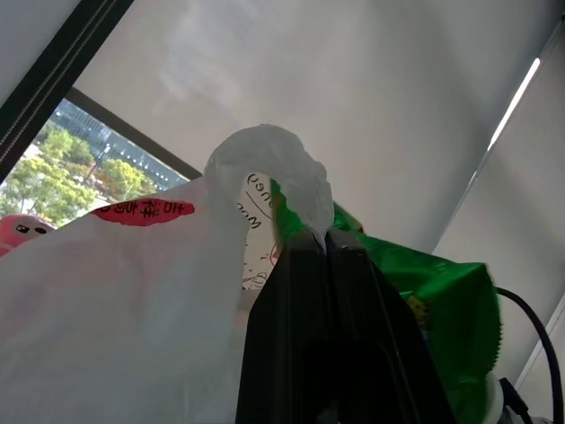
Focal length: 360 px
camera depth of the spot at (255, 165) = 4.7in
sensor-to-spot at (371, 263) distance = 2.9in
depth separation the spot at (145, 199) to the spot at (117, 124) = 25.2in
